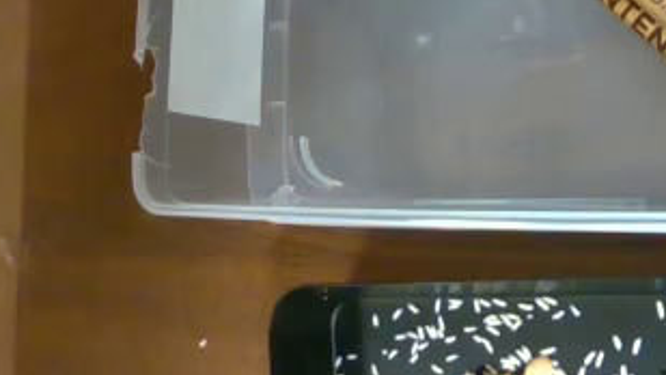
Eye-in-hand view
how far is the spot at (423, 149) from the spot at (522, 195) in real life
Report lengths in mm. 56 mm
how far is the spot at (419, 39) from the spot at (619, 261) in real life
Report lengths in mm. 142 mm
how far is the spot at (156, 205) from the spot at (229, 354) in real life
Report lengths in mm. 147 mm
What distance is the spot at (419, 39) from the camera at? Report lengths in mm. 353 mm
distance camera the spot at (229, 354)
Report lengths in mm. 427 mm
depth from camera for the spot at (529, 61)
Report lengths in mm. 316 mm
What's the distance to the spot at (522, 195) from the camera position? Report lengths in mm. 316 mm
